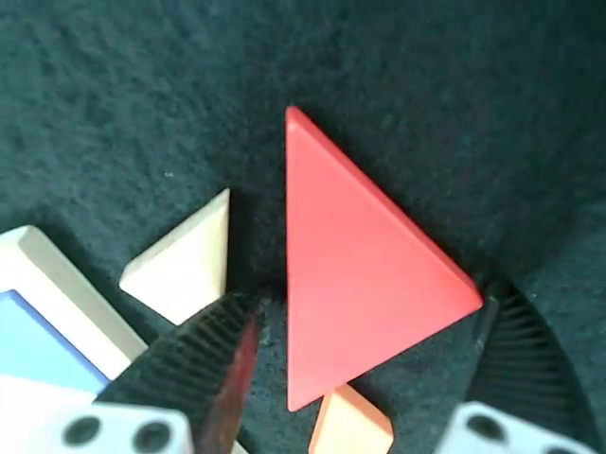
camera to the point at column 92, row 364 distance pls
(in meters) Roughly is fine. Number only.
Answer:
0.11
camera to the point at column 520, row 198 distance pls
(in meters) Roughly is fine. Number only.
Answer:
0.10
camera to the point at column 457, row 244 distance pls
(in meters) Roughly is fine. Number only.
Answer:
0.11
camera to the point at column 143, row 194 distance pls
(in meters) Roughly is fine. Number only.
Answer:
0.10
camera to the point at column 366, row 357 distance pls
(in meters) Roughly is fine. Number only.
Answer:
0.12
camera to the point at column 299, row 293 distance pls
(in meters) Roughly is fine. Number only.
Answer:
0.11
